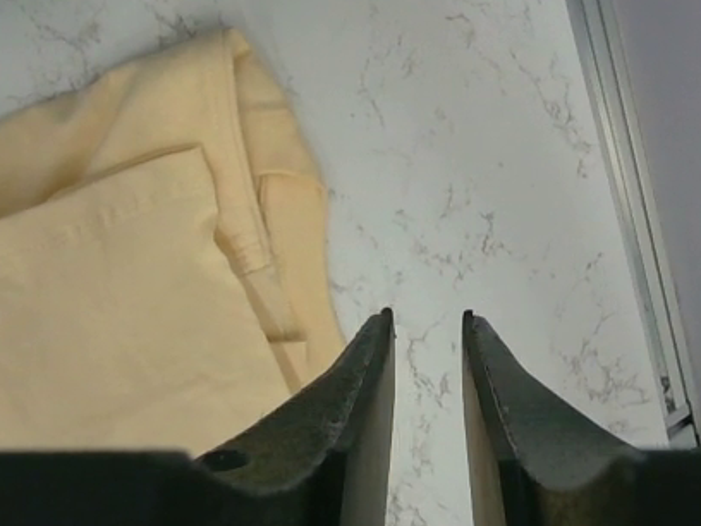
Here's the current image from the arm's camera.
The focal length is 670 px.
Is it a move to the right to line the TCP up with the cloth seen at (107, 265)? no
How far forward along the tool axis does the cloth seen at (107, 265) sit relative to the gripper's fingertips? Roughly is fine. Measured along the approach axis, the fingertips are short of the cloth seen at (107, 265) by 10 cm.
